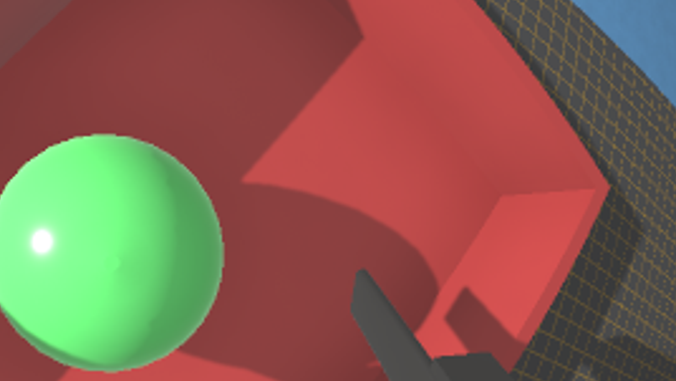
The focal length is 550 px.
What distance is there between the ball at pixel (104,253) and the bin at pixel (293,142)?
Answer:
Approximately 0.105m.
Looking at this photo, what's the depth of the bin at pixel (293,142)?
Answer:
Approximately 0.206m.
Could you estimate how far the ball at pixel (104,253) is from the camera?
Answer:
Approximately 0.113m.
What's the depth of the spot at (485,266) in this frame?
Answer:
Approximately 0.223m.
Tell me the depth offset from the spot at (480,107) to the spot at (561,26).
Answer:
Approximately 0.074m.
Give the depth of the spot at (23,31) relative to the camera.
Answer:
Approximately 0.153m.
